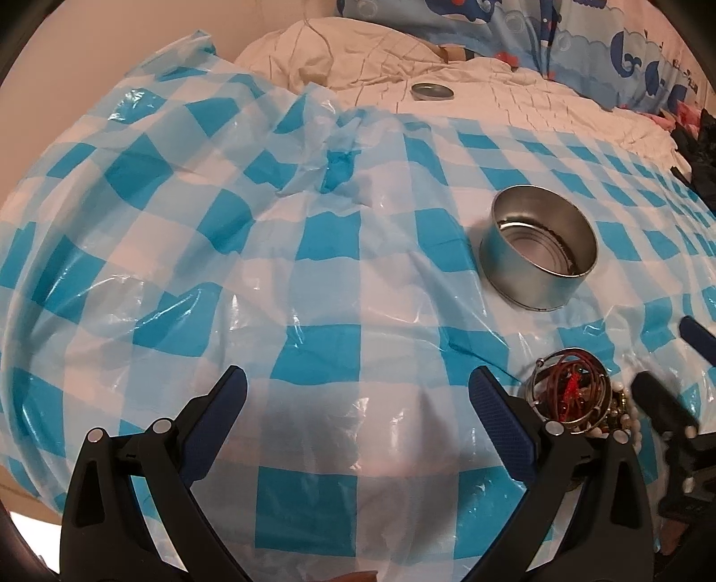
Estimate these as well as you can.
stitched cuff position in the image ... not visible
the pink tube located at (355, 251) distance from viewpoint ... can't see any pink tube
depth to the spot at (403, 488) ... 115mm
depth order the plastic sheet located at (224, 224) vs the spot at (404, 130) - farther ... the spot at (404, 130)
